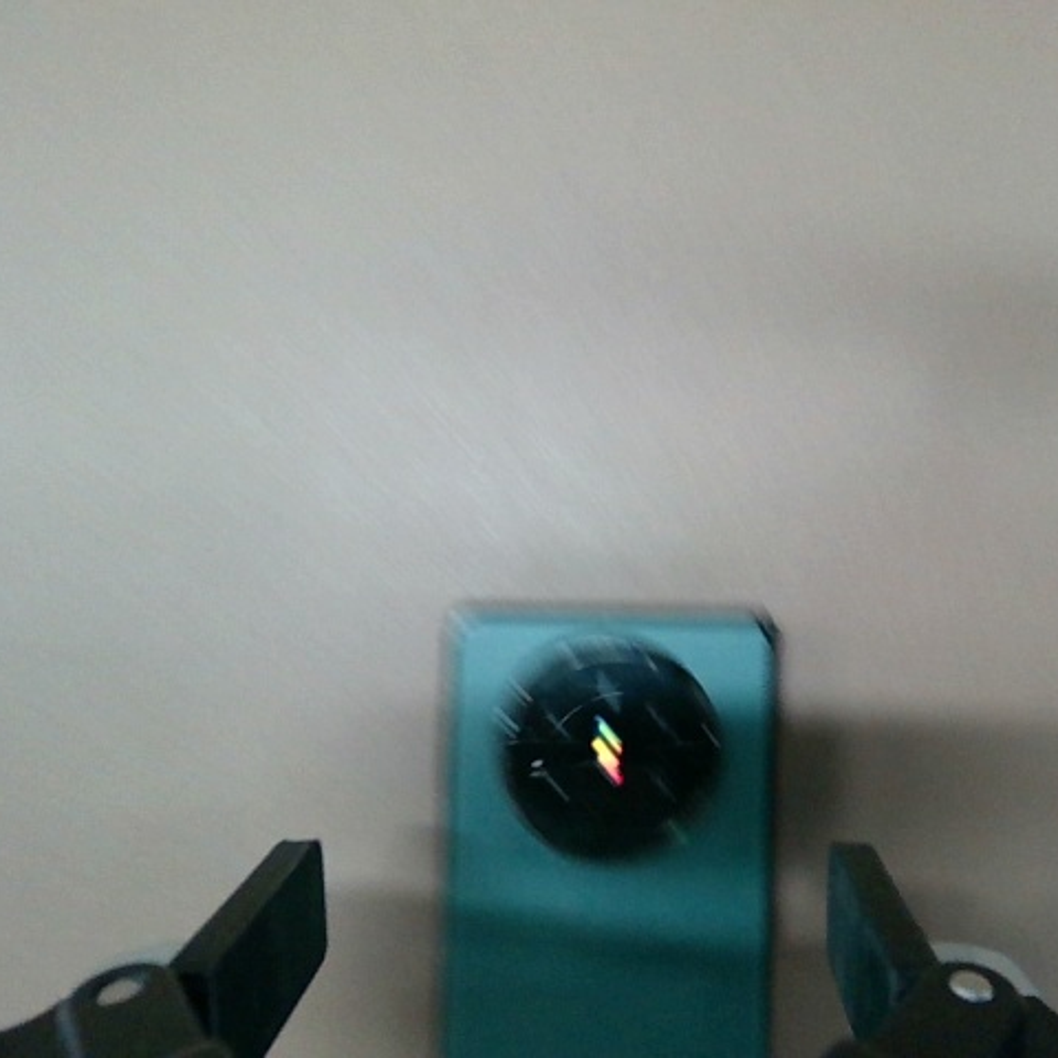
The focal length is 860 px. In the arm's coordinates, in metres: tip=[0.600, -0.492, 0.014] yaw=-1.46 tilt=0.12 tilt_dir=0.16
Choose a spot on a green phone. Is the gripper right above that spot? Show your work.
Green phone: pixel (607, 926)
Where the gripper would land: (581, 839)
Offset right in the picture: about 0.005 m
Offset up in the picture: about -0.019 m
Picture right, in the arm's axes = (cos(yaw), sin(yaw)) = (cos(-1.46), sin(-1.46)) = (0.111, -0.994)
Picture up, in the arm's axes = (-sin(yaw), cos(yaw)) = (0.994, 0.111)
Move = offset right * picture right + offset up * picture up = 0.005 * (0.111, -0.994) + (-0.019) * (0.994, 0.111) = (-0.018, -0.007) m
Goal = tip + move = (0.600, -0.492) + (-0.018, -0.007) = (0.582, -0.499) m
Length of the move = sqrt((-0.018)^2 + (-0.007)^2) = 0.019 m
Lined up (within 0.02 m)? 0.019 < 0.02, so yes
